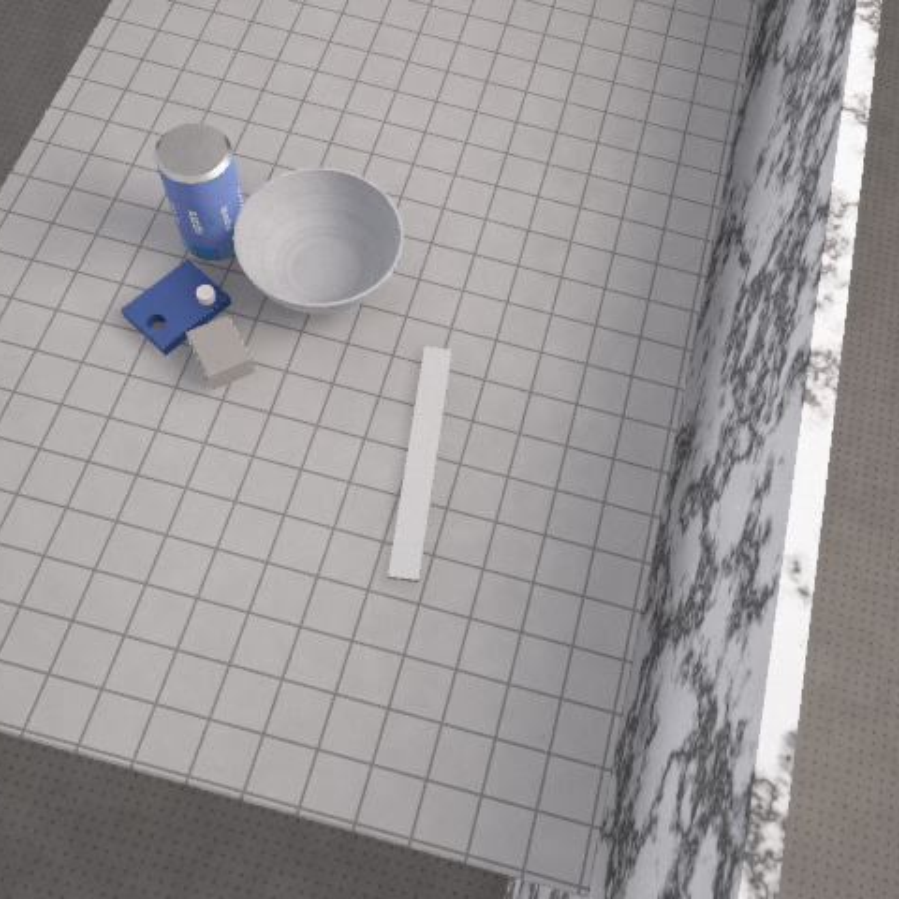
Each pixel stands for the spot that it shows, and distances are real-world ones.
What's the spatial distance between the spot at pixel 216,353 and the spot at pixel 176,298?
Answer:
about 0.081 m
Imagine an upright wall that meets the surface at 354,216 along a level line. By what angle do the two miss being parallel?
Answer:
about 40 deg
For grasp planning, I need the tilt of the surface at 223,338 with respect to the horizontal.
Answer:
about 0 deg
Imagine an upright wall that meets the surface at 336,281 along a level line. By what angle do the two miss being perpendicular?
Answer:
about 1 deg
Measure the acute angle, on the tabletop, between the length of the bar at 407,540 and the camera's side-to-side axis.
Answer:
about 83 deg
